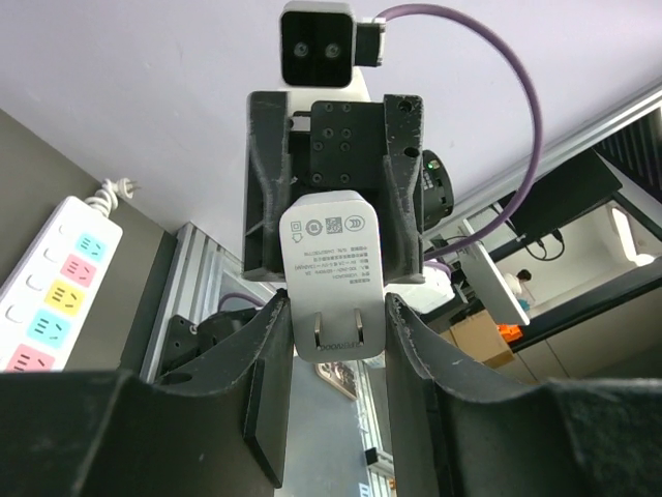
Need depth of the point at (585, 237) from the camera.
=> 414.4 centimetres from the camera.
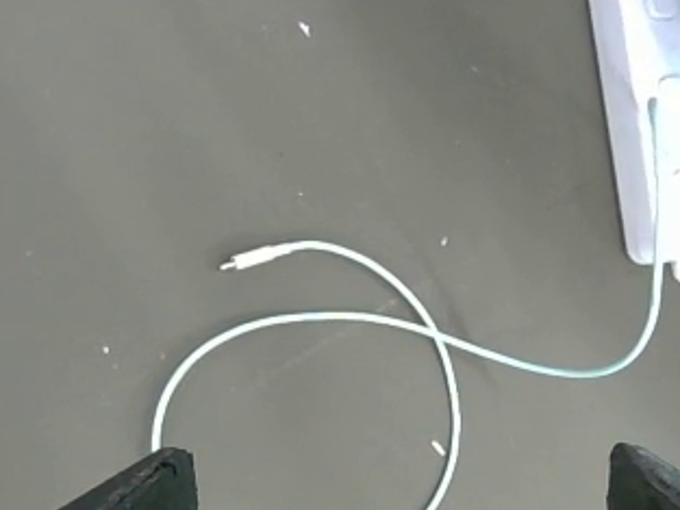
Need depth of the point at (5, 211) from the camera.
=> 32.7 centimetres from the camera.
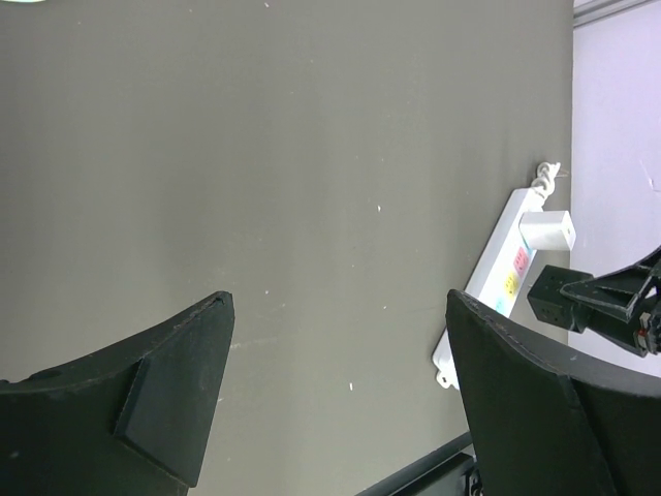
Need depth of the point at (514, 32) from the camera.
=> 60.0 centimetres from the camera.
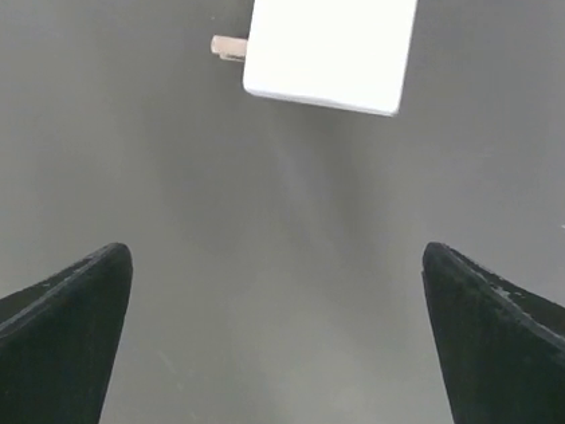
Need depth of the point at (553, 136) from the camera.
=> 20.0 centimetres from the camera.
